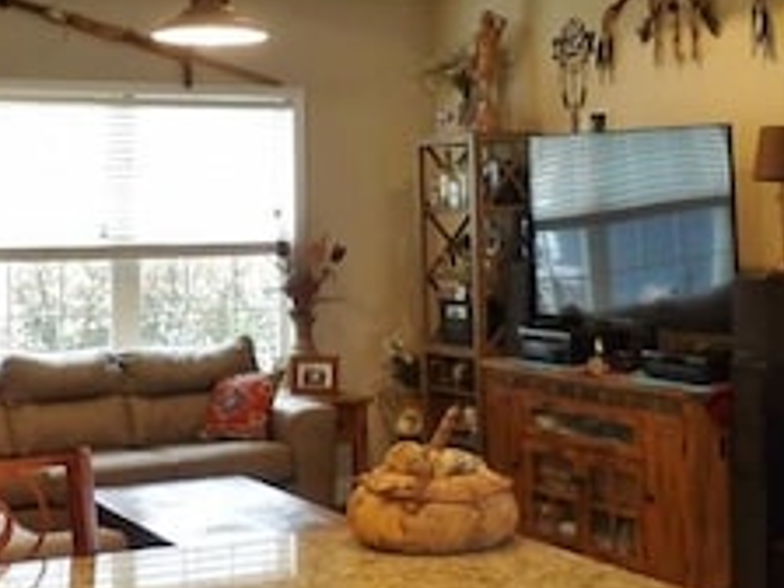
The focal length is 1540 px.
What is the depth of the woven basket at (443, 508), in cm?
277.5
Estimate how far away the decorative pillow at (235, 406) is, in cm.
694.9
